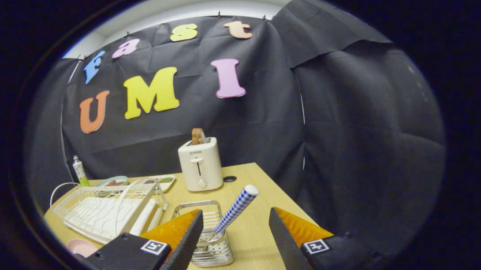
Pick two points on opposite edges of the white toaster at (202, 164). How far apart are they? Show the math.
True size ≈ 12.2 cm
Opposite edges: (181, 168), (220, 161)
Size in the image = √((220 - 181)² + (168 - 161)²) = 40 px
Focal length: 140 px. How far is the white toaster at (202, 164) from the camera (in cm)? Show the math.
Depth = focal length × true size / size in the image = 140 × 12.2 / 40 = 42.7 cm
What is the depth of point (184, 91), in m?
0.650
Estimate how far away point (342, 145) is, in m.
0.512
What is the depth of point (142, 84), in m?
0.566
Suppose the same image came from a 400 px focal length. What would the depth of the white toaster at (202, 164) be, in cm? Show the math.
Depth = focal length × true size / size in the image = 400 × 12.2 / 40 = 122.0 cm
